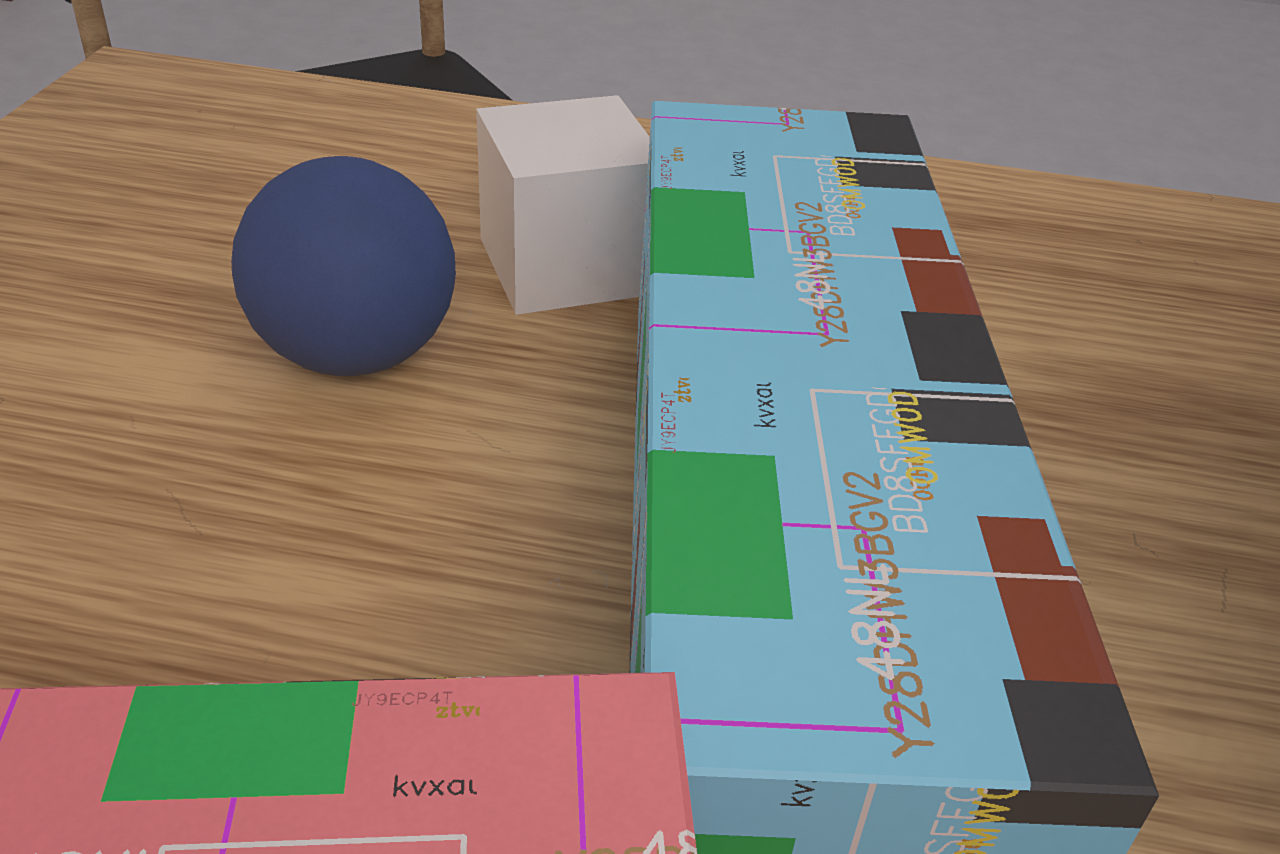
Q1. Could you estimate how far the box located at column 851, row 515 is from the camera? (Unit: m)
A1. Roughly 0.192 meters

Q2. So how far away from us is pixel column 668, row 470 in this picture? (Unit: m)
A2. Roughly 0.198 meters

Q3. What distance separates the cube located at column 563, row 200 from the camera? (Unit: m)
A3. Roughly 0.332 meters

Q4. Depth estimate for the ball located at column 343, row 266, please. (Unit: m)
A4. Roughly 0.286 meters

